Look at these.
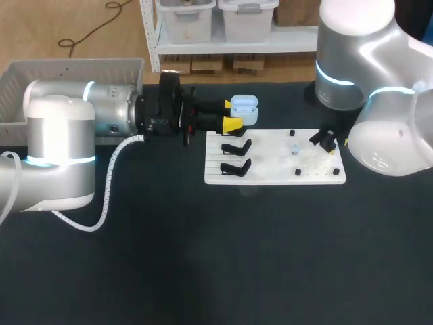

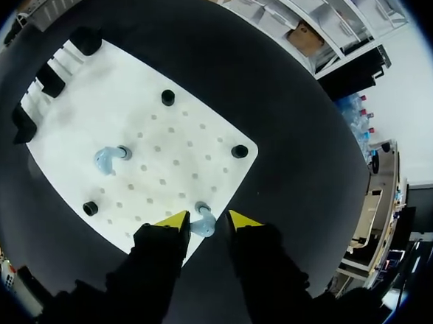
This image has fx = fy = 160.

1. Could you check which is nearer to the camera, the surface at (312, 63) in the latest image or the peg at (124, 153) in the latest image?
the peg at (124, 153) in the latest image
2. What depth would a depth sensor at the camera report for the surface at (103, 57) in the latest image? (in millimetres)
106 mm
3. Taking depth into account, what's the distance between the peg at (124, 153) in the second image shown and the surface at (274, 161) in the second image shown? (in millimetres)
149 mm
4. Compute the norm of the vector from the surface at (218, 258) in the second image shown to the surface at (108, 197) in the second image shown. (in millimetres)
123 mm
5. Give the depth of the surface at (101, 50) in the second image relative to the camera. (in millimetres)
104 mm
